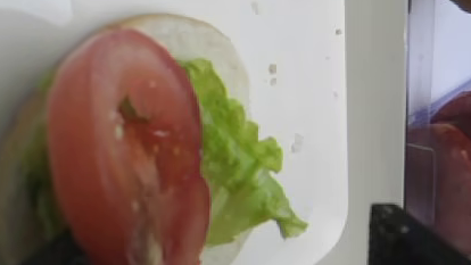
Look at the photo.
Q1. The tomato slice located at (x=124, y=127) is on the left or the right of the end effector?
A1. left

